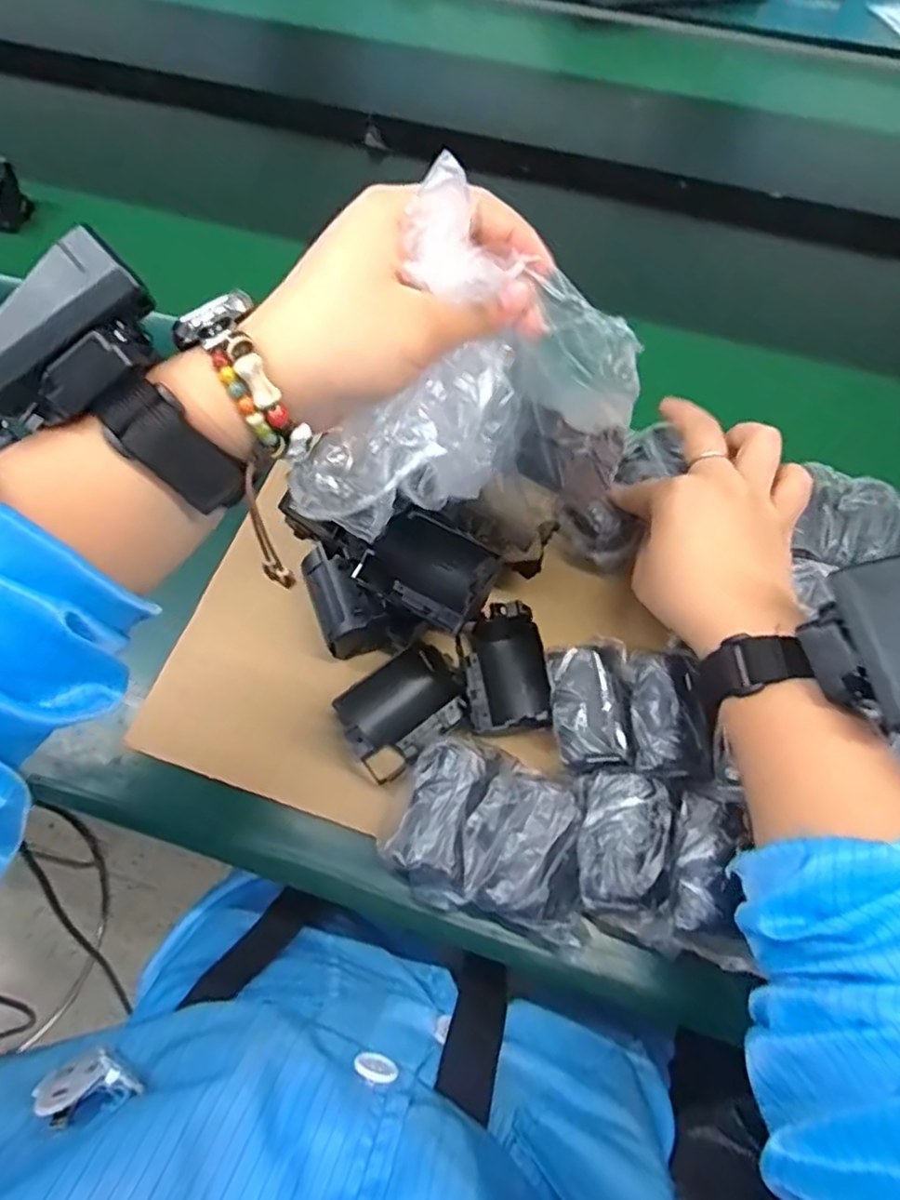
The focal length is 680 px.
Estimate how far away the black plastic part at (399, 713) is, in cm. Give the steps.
Edge pixels: (351, 751), (459, 669)
Physical span ≈ 7.9 cm
Span in pixels = √((459 - 351)² + (751 - 669)²) = 136 px
Depth = focal length · physical span / span in pixels = 680 · 7.9 / 136 = 39.5 cm
